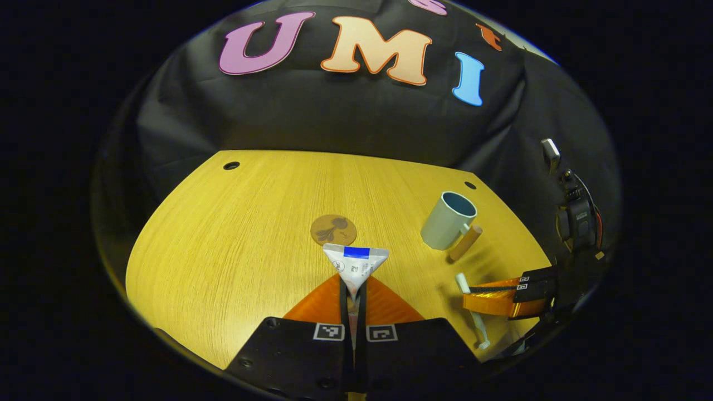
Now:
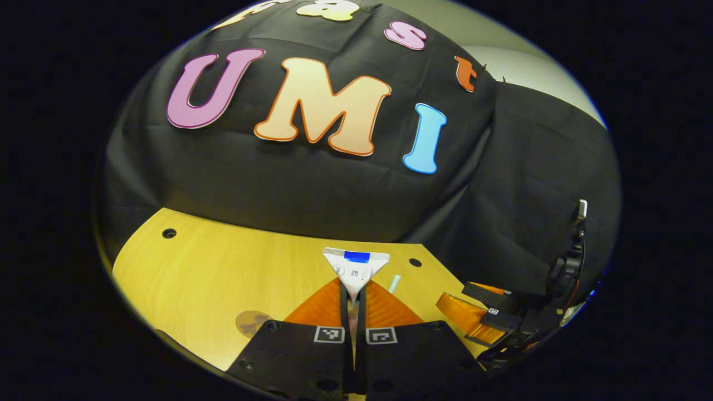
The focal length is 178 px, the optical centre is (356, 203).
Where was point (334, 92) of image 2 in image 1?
[385, 39]
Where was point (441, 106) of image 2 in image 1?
[477, 56]
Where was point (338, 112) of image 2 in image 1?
[392, 52]
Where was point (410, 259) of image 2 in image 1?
[465, 182]
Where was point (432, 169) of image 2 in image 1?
[479, 102]
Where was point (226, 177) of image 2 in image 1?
[293, 107]
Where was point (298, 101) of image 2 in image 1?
[356, 45]
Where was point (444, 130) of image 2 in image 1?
[484, 74]
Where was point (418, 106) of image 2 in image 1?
[457, 53]
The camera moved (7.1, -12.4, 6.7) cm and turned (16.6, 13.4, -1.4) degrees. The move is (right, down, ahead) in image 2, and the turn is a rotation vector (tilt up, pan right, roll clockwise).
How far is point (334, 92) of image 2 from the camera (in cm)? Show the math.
Match in image 1: (385, 39)
Lens distortion: too large to triangulate
Depth by eye ≈ 39.5 cm
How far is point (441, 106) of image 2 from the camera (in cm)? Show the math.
Match in image 1: (477, 56)
Lens distortion: too large to triangulate
Depth by eye ≈ 52.4 cm
